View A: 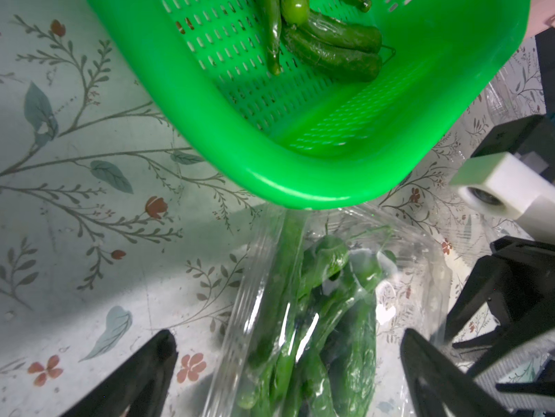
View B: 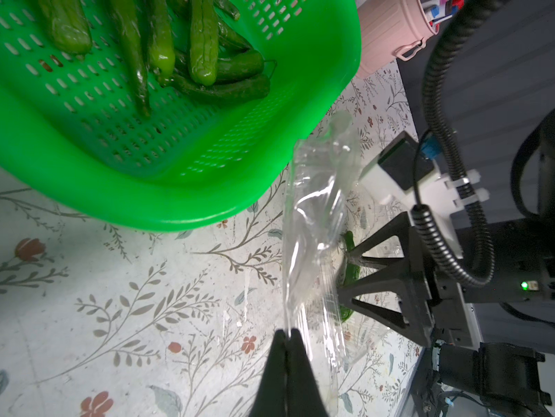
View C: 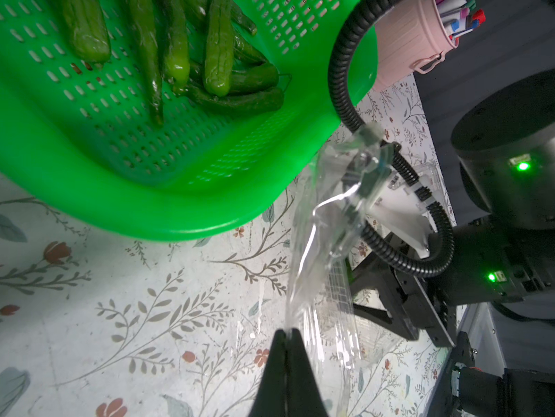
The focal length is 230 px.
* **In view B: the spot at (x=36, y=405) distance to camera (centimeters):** 12.7
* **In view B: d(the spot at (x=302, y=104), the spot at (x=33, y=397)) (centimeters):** 22.0
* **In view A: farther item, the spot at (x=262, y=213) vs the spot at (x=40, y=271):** spot at (x=262, y=213)
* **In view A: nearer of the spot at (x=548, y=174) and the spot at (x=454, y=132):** spot at (x=548, y=174)
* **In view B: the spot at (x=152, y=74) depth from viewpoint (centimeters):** 18.1
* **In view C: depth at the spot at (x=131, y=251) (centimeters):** 15.8
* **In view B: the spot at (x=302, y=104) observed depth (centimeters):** 16.2
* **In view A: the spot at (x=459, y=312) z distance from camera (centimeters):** 16.4
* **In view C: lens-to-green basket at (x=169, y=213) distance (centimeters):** 8.6
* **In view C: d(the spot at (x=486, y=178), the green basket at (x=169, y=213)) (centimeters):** 15.8
